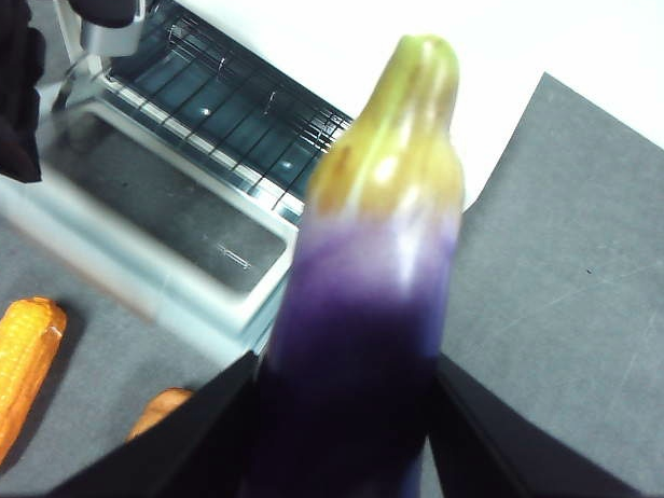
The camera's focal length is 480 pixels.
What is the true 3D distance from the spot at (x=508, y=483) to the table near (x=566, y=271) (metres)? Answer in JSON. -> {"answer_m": 0.554}
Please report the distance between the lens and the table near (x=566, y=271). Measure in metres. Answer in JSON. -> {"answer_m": 0.565}
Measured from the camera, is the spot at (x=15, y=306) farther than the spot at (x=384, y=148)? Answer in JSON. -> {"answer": true}
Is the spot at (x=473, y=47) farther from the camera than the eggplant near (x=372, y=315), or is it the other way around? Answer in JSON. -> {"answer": "spot at (x=473, y=47)"}
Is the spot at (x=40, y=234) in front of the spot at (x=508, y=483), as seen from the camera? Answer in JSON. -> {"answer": false}
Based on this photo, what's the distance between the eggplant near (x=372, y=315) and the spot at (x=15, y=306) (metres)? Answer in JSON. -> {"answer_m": 0.368}
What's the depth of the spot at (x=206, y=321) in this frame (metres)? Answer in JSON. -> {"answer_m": 0.436}
